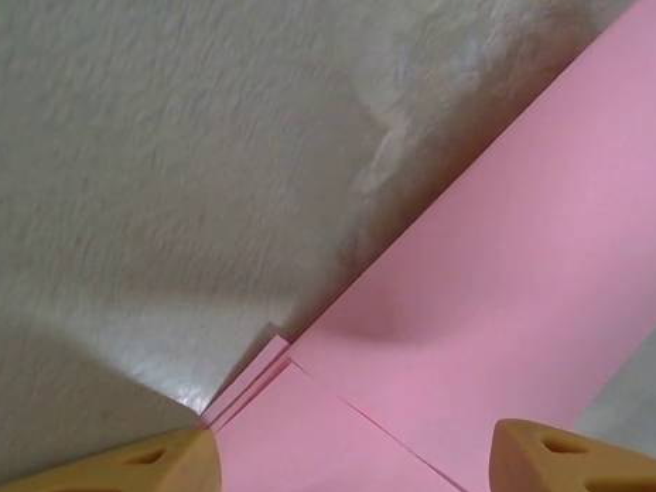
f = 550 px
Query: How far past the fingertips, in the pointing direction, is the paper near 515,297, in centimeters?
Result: Roughly 3.9 cm
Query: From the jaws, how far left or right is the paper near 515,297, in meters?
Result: 0.038 m to the right
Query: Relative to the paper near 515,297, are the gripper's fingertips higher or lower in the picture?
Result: Lower
